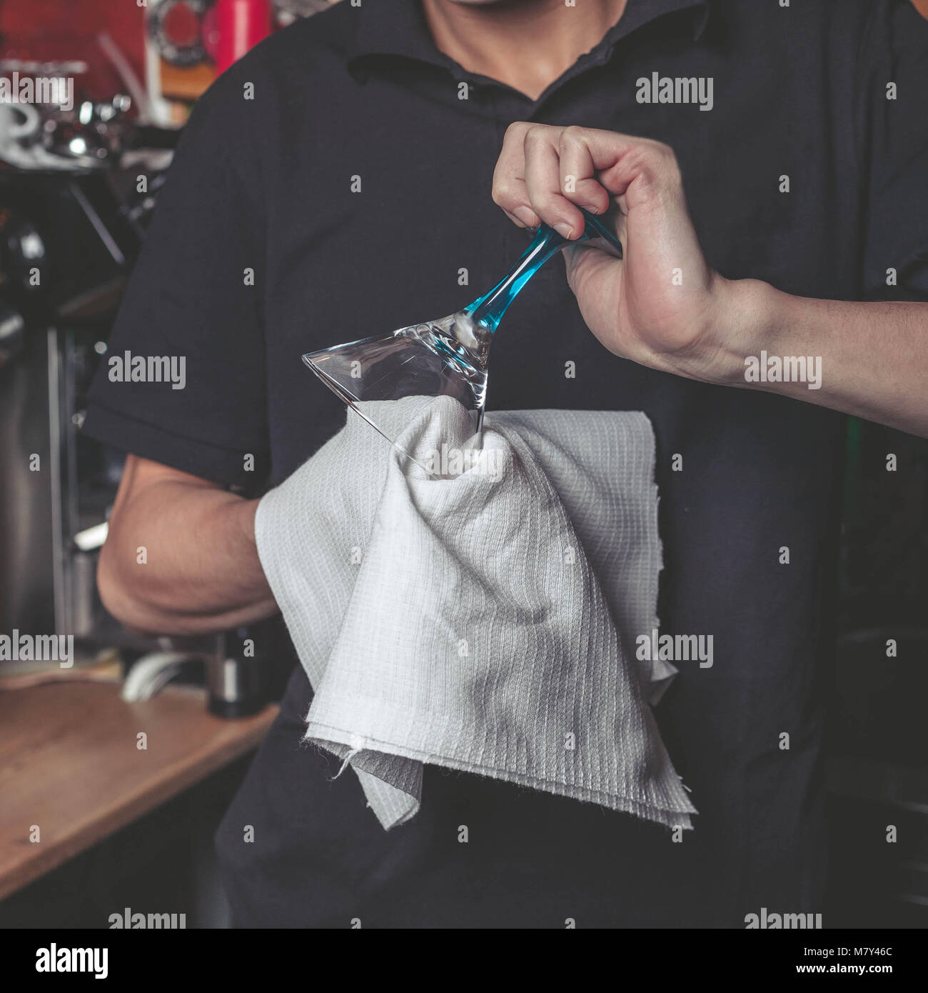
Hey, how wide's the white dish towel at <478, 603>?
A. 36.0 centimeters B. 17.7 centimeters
A. 36.0 centimeters

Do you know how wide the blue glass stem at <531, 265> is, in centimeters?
1.5 centimeters

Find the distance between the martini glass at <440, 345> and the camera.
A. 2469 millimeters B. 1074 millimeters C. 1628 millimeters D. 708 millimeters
B. 1074 millimeters

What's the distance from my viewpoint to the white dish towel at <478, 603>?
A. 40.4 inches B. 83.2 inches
A. 40.4 inches

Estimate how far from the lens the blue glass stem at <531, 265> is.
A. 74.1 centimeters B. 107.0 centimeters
B. 107.0 centimeters

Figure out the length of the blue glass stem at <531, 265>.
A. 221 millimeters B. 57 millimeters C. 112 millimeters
C. 112 millimeters

